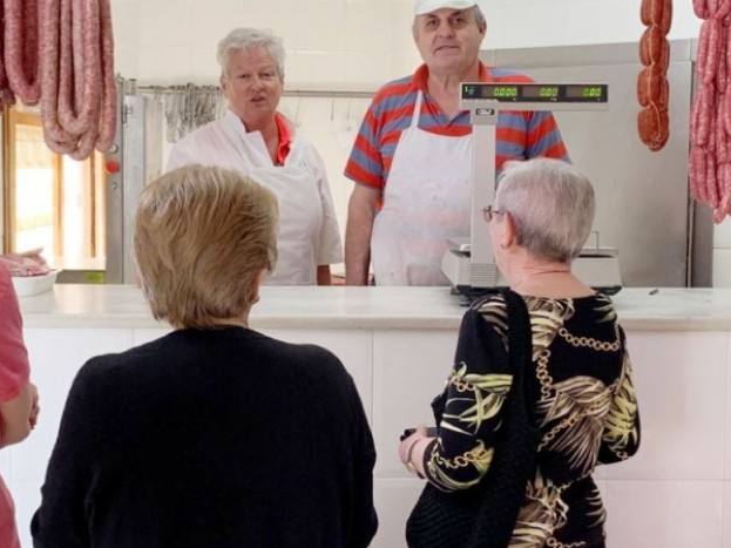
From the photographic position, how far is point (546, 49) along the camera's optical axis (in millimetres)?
5184

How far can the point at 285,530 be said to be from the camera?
1.67 meters

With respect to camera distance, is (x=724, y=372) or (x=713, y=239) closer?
(x=724, y=372)

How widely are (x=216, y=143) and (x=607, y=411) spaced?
2.53m

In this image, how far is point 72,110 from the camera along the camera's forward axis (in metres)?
3.37

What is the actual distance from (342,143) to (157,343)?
507 centimetres

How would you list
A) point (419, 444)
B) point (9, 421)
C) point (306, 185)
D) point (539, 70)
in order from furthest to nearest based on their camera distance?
point (539, 70) > point (306, 185) > point (419, 444) > point (9, 421)

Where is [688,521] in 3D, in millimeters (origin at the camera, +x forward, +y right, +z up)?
(2848, 858, -659)

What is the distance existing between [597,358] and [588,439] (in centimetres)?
17

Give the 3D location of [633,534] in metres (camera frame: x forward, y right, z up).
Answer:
(2.84, 0.71, -0.69)

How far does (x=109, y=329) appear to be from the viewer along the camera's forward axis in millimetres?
2755

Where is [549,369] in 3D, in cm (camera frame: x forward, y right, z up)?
(207, 36, -18)

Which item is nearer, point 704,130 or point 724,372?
point 724,372

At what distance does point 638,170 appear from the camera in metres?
5.07

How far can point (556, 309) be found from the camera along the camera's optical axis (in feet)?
6.87

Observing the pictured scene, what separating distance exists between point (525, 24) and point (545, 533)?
3.83 metres

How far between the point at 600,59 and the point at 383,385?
284 cm

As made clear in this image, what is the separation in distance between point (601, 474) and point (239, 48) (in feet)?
7.29

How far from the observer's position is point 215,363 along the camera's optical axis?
5.37 feet

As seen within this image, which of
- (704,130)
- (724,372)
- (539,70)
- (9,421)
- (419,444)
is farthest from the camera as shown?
(539,70)

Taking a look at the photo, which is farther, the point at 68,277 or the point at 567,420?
the point at 68,277

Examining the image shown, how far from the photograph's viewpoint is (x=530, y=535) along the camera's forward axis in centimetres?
213

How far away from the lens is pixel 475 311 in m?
2.09
